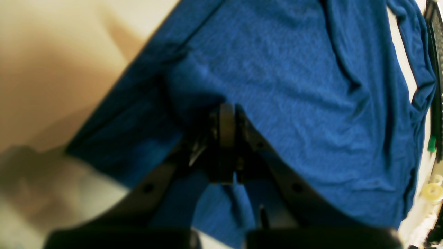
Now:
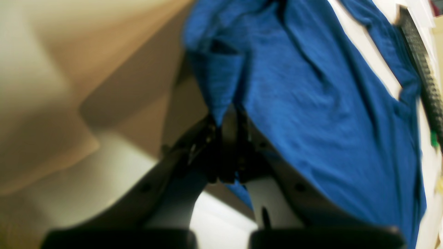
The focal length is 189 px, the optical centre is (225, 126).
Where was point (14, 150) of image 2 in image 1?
out of view
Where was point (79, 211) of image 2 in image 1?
out of view
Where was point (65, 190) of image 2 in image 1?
out of view
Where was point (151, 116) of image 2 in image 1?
[67, 185]
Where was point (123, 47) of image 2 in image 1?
[8, 82]
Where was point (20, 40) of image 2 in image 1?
out of view
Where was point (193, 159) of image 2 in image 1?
on the gripper
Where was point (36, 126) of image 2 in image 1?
out of view
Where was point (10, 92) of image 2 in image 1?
out of view
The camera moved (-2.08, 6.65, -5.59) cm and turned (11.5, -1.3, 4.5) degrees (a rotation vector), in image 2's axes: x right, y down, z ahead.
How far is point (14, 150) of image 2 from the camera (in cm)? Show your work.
In image 1: out of view, so can't triangulate
Estimated depth ≈ 11.0 cm
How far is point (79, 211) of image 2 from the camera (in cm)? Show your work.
In image 1: out of view, so can't triangulate
Estimated depth ≈ 12.0 cm
